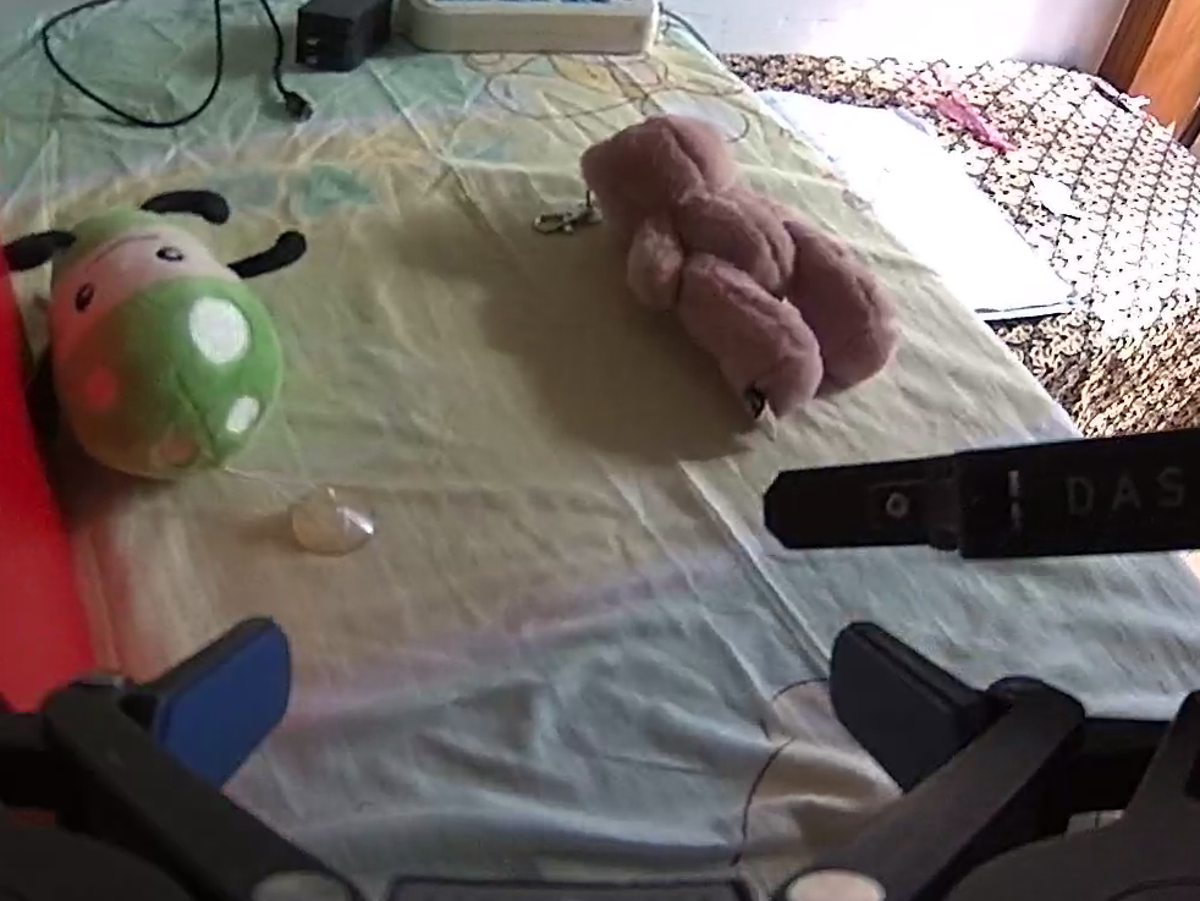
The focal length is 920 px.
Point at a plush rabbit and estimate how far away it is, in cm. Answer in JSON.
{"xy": [791, 317], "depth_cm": 35.1}
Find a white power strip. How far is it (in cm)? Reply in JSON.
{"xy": [499, 1], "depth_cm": 54.1}
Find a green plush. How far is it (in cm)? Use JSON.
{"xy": [166, 366], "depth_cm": 25.9}
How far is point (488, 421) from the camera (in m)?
0.348
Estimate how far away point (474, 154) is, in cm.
47.5
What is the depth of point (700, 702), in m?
0.280
